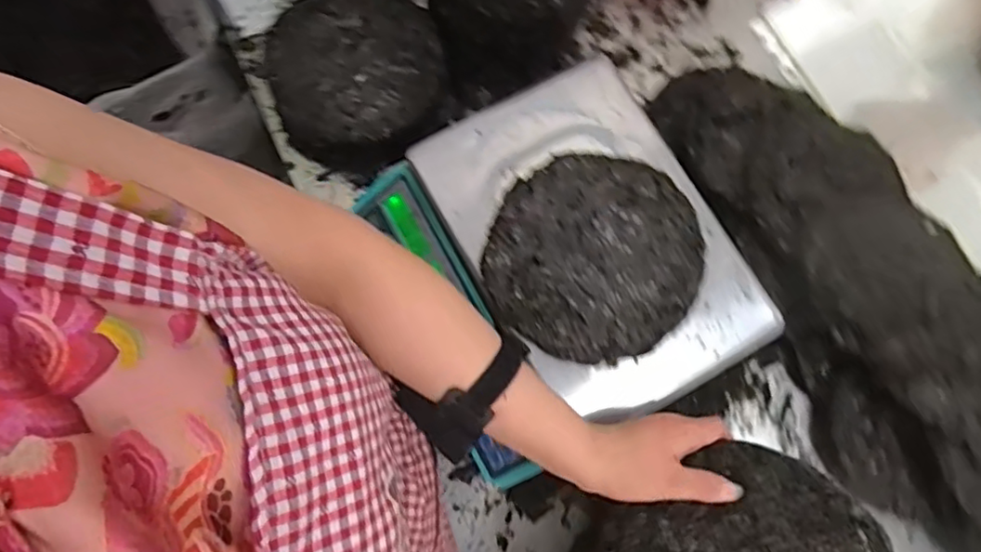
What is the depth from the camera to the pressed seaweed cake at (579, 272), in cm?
57.1
